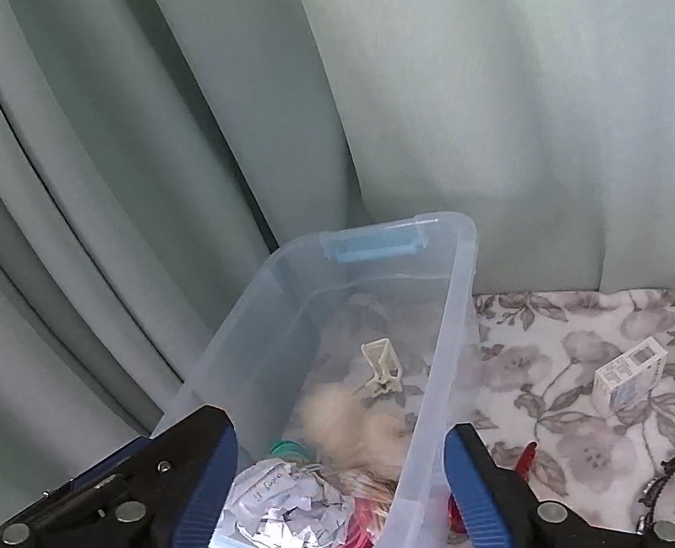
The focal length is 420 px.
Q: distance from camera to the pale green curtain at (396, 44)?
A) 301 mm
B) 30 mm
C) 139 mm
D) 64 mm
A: A)
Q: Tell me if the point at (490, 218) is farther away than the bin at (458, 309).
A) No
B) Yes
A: B)
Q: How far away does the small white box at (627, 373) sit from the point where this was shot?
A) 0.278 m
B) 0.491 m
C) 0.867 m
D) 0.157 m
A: A)
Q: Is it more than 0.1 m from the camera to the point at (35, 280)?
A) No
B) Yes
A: B)
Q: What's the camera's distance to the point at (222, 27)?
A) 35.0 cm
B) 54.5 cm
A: A)
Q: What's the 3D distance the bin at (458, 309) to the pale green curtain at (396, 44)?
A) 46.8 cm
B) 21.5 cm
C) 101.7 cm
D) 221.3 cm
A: B)
